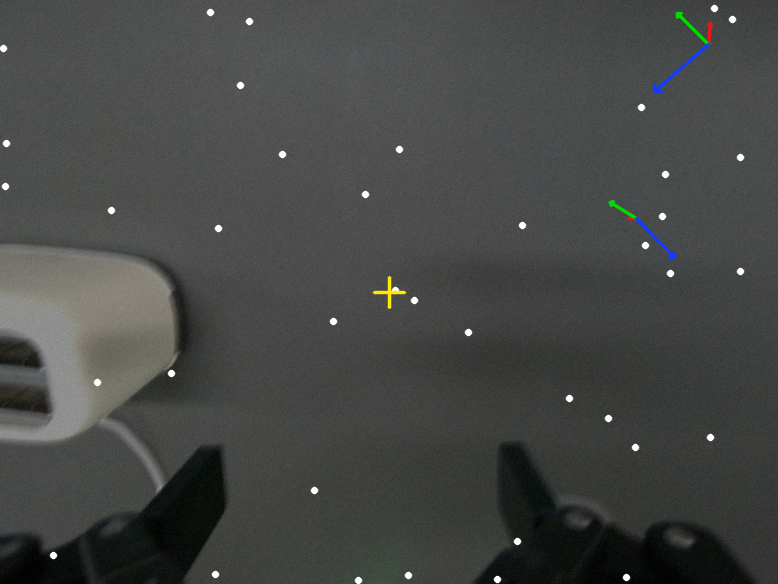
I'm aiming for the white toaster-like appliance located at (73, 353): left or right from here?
Left.

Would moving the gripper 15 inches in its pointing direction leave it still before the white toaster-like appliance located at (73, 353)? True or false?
False.

